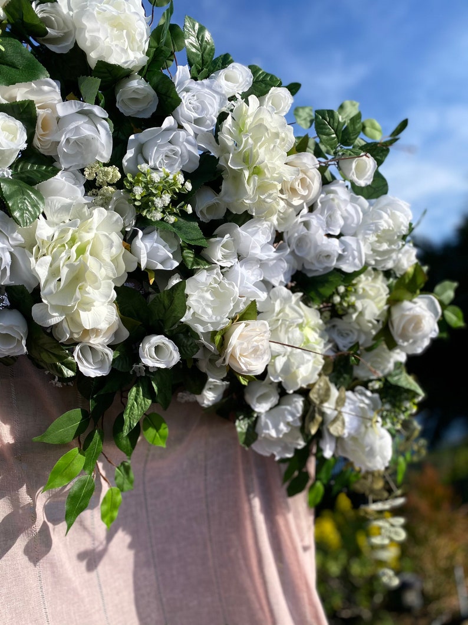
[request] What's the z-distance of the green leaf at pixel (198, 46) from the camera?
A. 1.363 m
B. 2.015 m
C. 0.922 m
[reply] C. 0.922 m
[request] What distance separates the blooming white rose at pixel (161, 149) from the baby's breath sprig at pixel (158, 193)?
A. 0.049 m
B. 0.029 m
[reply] A. 0.049 m
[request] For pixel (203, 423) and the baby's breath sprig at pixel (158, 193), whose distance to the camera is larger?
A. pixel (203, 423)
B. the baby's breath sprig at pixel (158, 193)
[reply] A. pixel (203, 423)
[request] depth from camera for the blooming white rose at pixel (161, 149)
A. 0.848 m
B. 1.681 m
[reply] A. 0.848 m
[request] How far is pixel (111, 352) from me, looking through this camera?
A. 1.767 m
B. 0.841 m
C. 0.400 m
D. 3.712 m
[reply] B. 0.841 m
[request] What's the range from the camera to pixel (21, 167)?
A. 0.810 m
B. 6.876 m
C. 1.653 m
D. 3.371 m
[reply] A. 0.810 m
